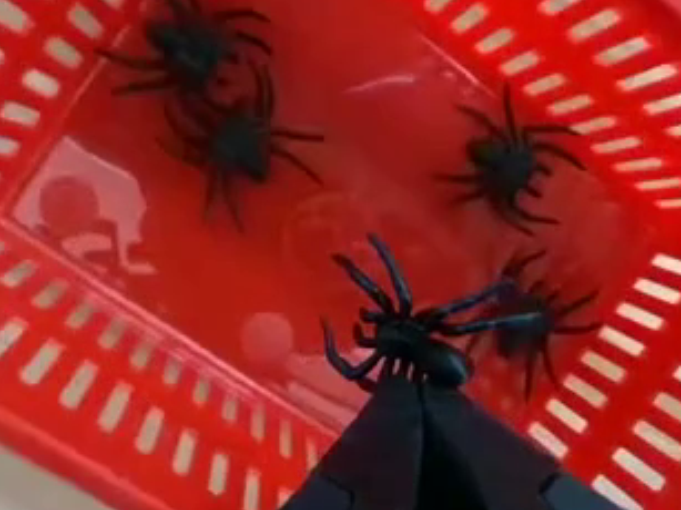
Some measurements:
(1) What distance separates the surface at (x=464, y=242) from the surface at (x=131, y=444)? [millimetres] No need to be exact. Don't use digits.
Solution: Eighty-seven millimetres.
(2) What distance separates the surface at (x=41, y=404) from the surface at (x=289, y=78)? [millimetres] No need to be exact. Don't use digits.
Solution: Eighty-four millimetres.
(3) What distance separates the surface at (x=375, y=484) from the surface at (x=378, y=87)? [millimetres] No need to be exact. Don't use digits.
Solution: One hundred seven millimetres.
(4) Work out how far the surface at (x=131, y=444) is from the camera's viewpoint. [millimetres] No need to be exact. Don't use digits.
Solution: One hundred sixteen millimetres.
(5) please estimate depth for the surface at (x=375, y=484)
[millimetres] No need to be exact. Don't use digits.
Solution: Seventy millimetres.
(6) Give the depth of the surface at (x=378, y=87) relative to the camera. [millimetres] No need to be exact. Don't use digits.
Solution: One hundred fifty-nine millimetres.
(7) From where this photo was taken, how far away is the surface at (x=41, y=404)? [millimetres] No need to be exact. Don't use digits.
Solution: One hundred eleven millimetres.
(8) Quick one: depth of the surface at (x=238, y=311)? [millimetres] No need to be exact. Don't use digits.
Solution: One hundred sixty-one millimetres.
